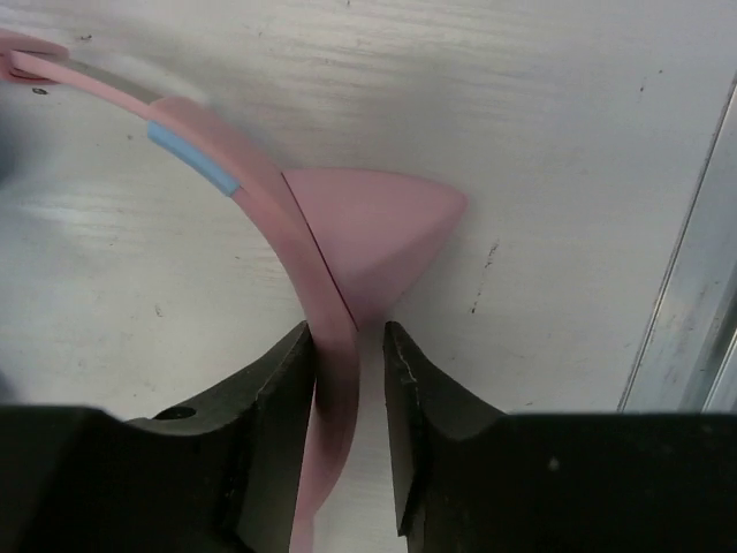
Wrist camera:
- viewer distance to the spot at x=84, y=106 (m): 0.13
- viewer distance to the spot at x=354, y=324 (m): 0.13
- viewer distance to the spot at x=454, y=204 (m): 0.13
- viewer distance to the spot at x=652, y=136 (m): 0.12
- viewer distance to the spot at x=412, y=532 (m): 0.07
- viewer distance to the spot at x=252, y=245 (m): 0.14
